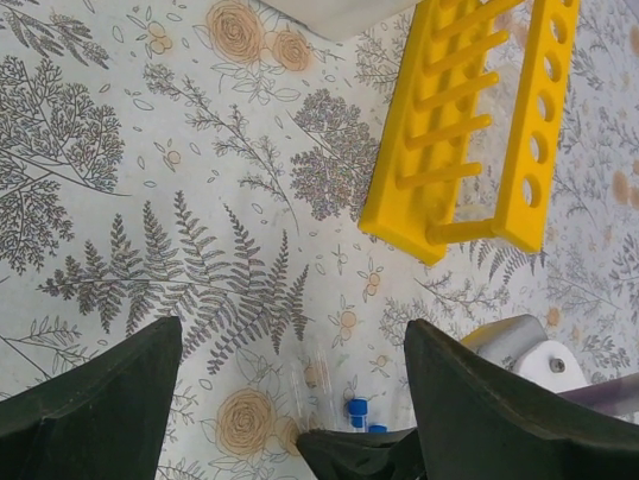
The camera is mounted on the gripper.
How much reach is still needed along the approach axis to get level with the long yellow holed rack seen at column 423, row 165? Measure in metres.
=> about 0.221 m
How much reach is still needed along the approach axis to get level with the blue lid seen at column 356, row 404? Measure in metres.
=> about 0.065 m
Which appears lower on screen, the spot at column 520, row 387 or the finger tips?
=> the spot at column 520, row 387
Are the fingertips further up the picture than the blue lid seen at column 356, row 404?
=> yes
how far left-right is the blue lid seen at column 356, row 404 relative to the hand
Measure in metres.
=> 0.038 m to the right
